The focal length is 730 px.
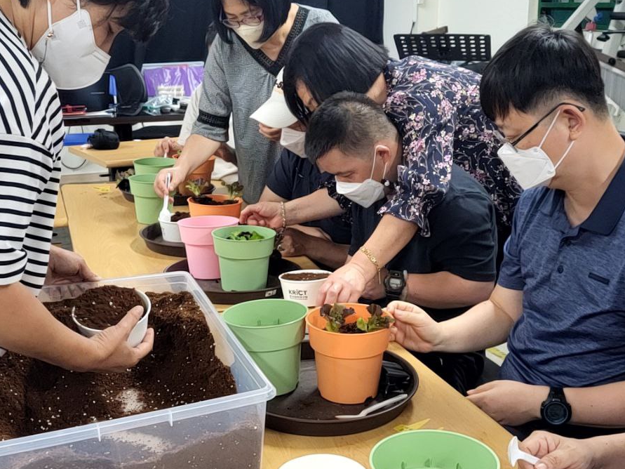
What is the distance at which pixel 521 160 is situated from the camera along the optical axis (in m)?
1.35

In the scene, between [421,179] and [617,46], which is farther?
[617,46]

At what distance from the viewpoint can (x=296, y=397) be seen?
1.28m

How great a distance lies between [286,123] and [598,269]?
1.08 metres

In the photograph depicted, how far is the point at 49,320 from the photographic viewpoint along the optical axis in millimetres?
1010

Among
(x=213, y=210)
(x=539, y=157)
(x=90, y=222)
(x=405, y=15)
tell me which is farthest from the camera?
(x=405, y=15)

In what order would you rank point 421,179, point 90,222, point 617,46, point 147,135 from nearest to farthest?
point 421,179 < point 90,222 < point 617,46 < point 147,135

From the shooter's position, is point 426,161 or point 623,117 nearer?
point 426,161

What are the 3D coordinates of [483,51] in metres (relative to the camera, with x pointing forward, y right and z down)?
(3.83, 0.89, -0.95)

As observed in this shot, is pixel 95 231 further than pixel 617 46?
No

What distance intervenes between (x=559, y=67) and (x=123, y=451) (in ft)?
3.15

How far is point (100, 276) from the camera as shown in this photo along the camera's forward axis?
196cm

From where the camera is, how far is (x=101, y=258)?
2122 mm

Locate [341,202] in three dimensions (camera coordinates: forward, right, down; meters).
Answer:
(2.15, 0.08, -0.09)

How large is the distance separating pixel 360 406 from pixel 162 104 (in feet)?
14.1

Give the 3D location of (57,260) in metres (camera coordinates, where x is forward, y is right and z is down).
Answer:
(1.50, -0.52, 0.05)

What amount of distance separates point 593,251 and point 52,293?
1047 millimetres

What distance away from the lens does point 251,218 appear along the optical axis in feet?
7.00

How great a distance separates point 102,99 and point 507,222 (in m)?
3.92

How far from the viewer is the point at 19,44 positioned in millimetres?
1034

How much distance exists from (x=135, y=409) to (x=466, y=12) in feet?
17.4

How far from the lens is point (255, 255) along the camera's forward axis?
5.63 ft

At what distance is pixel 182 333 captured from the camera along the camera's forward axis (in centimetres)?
129
